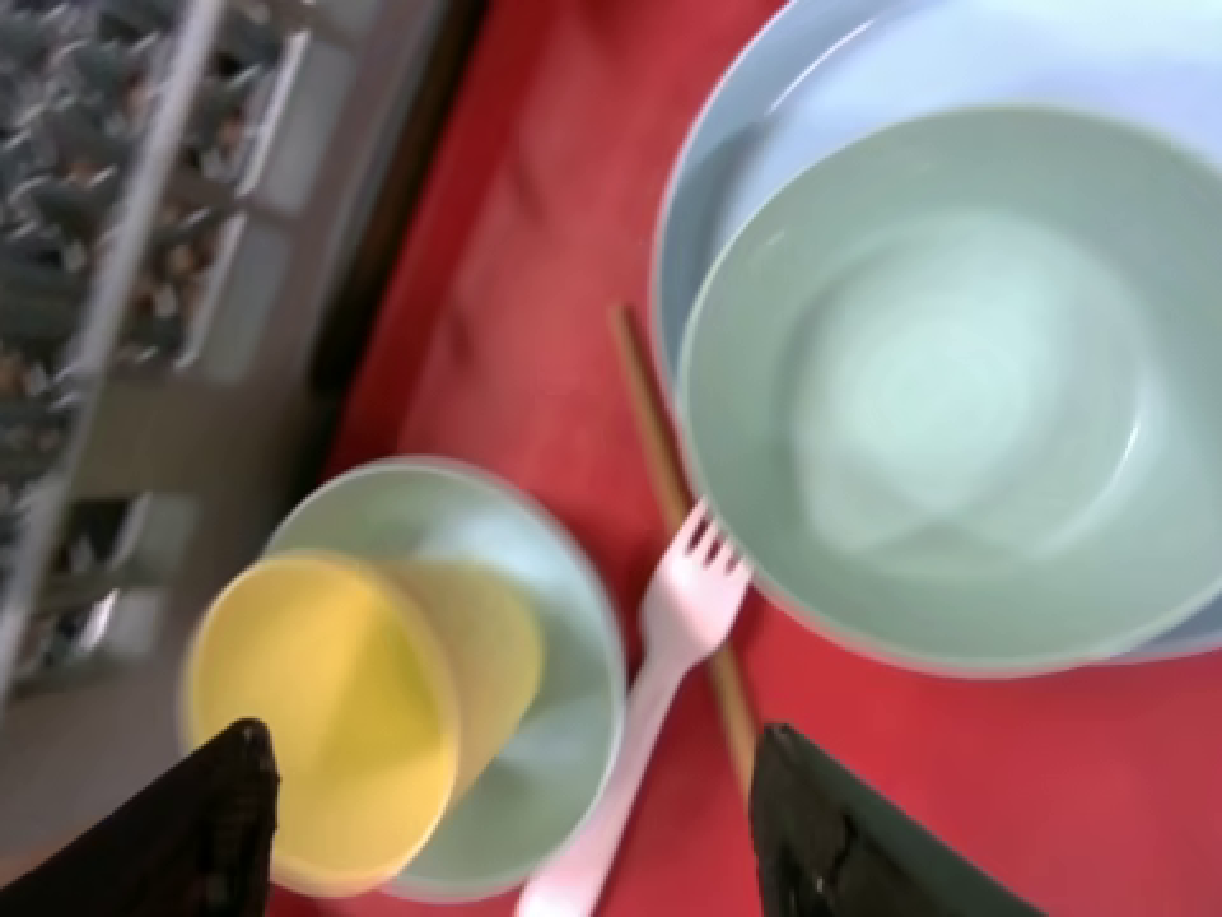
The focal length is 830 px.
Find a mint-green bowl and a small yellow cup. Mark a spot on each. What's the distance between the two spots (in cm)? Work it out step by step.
Mint-green bowl: at (1004, 373), depth ≈ 21.0 cm
Small yellow cup: at (311, 648), depth ≈ 20.0 cm
Gap in the image plane ≈ 18.7 cm
Depth gap = 21.0 - 20.0 = 1.0 cm
Straight-line distance = √(gap in the image plane² + depth gap²) = √(18.7² + 1.0²) = 18.7 cm
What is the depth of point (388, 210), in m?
0.261
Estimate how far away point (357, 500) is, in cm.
23.9
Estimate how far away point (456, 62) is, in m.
0.256
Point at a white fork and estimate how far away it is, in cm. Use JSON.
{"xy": [703, 576], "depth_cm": 23.2}
